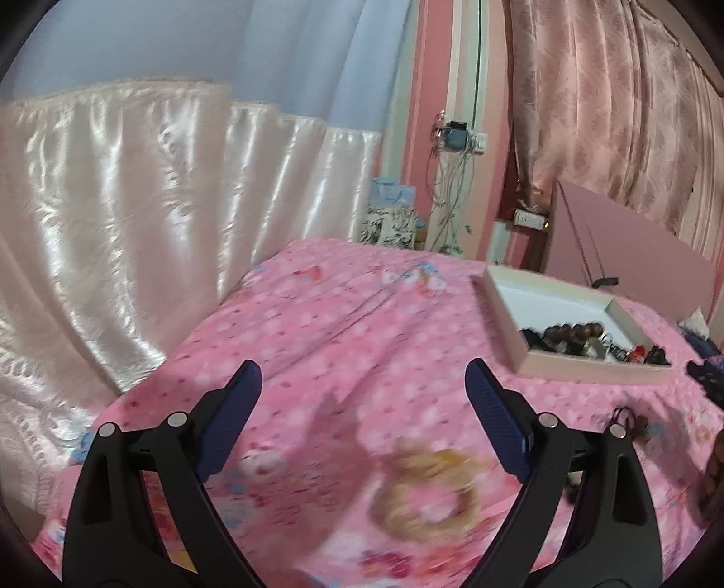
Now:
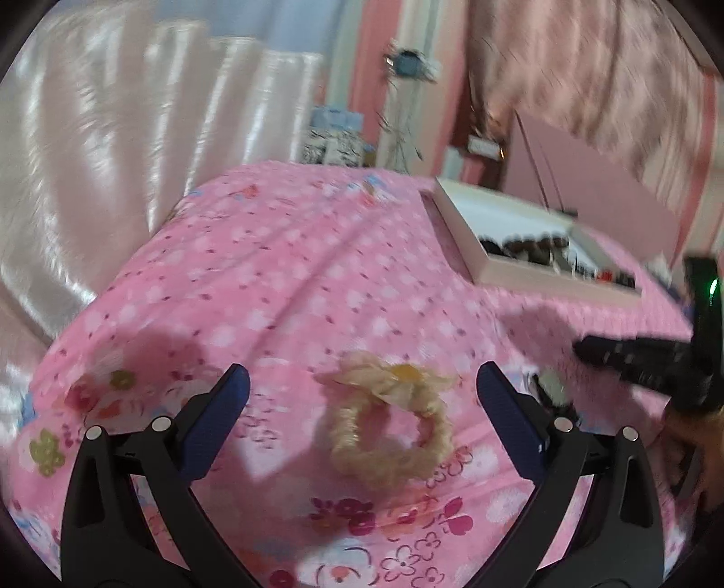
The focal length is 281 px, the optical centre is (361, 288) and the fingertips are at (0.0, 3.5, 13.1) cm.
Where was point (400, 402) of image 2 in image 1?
[443, 481]
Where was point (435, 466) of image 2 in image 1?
[466, 530]
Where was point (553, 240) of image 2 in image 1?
[590, 329]
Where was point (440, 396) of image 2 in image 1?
[476, 477]
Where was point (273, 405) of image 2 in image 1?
[339, 479]
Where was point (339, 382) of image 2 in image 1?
[395, 464]
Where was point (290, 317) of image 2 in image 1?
[356, 407]
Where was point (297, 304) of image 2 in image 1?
[362, 396]
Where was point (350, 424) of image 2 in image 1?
[401, 497]
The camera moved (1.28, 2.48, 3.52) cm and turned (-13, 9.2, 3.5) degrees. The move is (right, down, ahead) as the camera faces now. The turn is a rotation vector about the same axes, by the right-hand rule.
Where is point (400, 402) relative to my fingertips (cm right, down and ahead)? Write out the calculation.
In image 1: (443, 481)
Lens distortion: too large to triangulate
Depth ≈ 12.1 cm
Right of the camera ≈ 1.8 cm
Down from the camera ≈ 5.2 cm
Offset = (right, down, depth) - fingertips = (1.8, 5.2, 12.1) - (0.0, 3.5, 13.1) = (1.8, 1.7, -1.0) cm
If I closed now, would that point be between the fingertips? maybe
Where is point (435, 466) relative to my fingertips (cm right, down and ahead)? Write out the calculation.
In image 1: (466, 530)
Lens distortion: too large to triangulate
Depth ≈ 11.2 cm
Right of the camera ≈ 3.6 cm
Down from the camera ≈ 8.6 cm
Offset = (right, down, depth) - fingertips = (3.6, 8.6, 11.2) - (0.0, 3.5, 13.1) = (3.6, 5.1, -1.9) cm
If I closed now, would that point be between the fingertips? no
